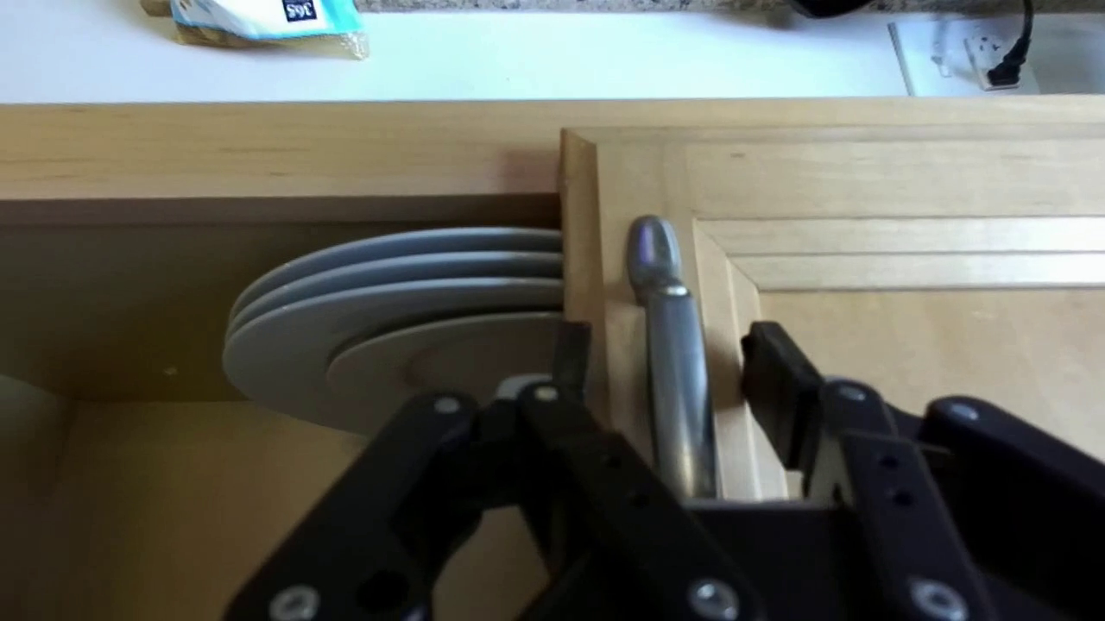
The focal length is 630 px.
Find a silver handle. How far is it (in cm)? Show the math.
Pixel: (680, 412)
Opposite edges: (648, 361), (704, 353)
Apparent size = √((704 - 648)² + (361 - 353)²) = 57 px
Real size ≈ 1.3 cm
Depth = focal length × real size / apparent size = 630 × 1.3 / 57 = 14.4 cm
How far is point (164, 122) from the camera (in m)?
0.227
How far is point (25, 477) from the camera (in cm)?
42.6
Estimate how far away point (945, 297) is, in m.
0.191
